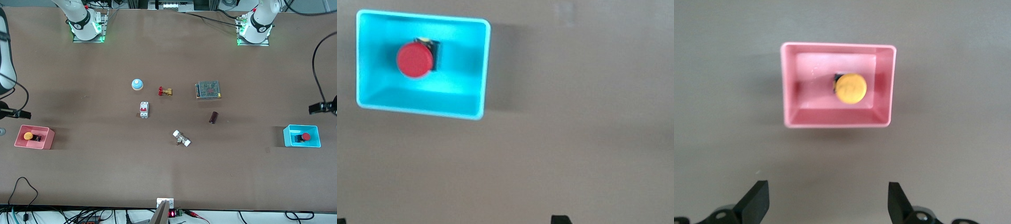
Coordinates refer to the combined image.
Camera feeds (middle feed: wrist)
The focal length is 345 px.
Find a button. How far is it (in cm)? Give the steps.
Pixel: (414, 59)
Edges: (417, 39), (417, 78)
Size in the image = 78 - 39 = 39 px
True size ~ 4.1 cm
Distance from the camera = focal length * true size / size in the image = 345 * 4.1 / 39 = 36.3 cm
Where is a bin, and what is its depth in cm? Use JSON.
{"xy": [421, 106], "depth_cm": 39.6}
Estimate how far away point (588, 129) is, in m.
0.44
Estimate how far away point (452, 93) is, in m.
0.45
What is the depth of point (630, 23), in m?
0.41
